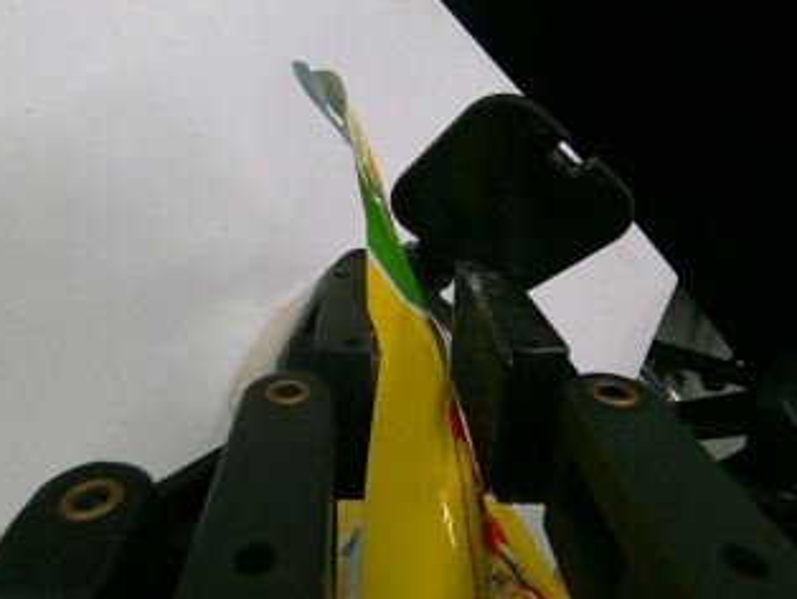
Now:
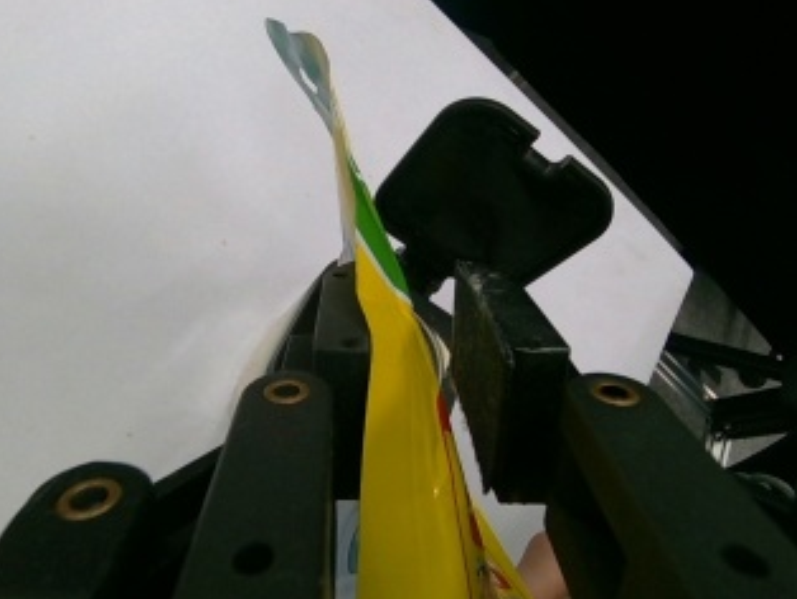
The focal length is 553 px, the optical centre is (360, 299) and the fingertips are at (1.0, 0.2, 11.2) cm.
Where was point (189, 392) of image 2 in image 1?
[188, 381]
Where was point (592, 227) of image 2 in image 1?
[612, 228]
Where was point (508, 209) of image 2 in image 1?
[529, 207]
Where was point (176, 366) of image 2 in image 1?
[175, 355]
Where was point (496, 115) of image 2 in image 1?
[526, 112]
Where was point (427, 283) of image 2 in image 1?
[438, 278]
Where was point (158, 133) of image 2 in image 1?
[160, 113]
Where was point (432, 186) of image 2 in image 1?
[453, 182]
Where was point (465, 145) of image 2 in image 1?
[490, 143]
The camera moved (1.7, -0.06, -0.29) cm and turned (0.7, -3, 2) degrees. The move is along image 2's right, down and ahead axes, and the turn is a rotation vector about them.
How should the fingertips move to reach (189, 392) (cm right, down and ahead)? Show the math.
Same point in image 1: (188, 381)
Lens distortion: small
With the camera's turn undone = (188, 381) rotated by (-0.7, 3, -2) degrees = (222, 392)
Shift in x = 222 - 189 = 33 px
Pixels from centre = 222 - 360 = -138 px
Depth = (focal length * move right - pixels from centre * move ahead) / shift = (553 * 1.7 - (-138) * (-0.29)) / 33 = (940.1 - 40.02) / 33 = 900.08 / 33 = 27.3 cm
Right of the camera = (x - centre x) * depth / focal length = (189 - 360) * 27.3 / 553 = -8.4 cm
Down from the camera = (y - centre y) * depth / focal length = (392 - 299) * 27.3 / 553 = 4.6 cm
Offset = (right, down, depth) - fingertips = (-8.4, 4.6, 27.3) - (1.0, 0.2, 11.2) = (-9.4, 4.4, 16.1) cm
Would the fingertips close on that exact spot? no
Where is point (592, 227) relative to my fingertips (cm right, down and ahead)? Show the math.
Same point in image 1: (612, 228)
Lens distortion: small
With the camera's turn undone = (612, 228) rotated by (-0.7, 3, -2) degrees = (645, 224)
Shift in x = 645 - 592 = 53 px
Pixels from centre = 645 - 360 = 285 px
Depth = (focal length * move right - pixels from centre * move ahead) / shift = (553 * 1.7 - 285 * (-0.29)) / 53 = (940.1 - (-82.65)) / 53 = 1022.75 / 53 = 19.3 cm
Right of the camera = (x - centre x) * depth / focal length = (592 - 360) * 19.3 / 553 = 8.1 cm
Down from the camera = (y - centre y) * depth / focal length = (227 - 299) * 19.3 / 553 = -2.5 cm
Offset = (right, down, depth) - fingertips = (8.1, -2.5, 19.3) - (1.0, 0.2, 11.2) = (7.1, -2.7, 8.1) cm
Would the fingertips close on that exact spot? no
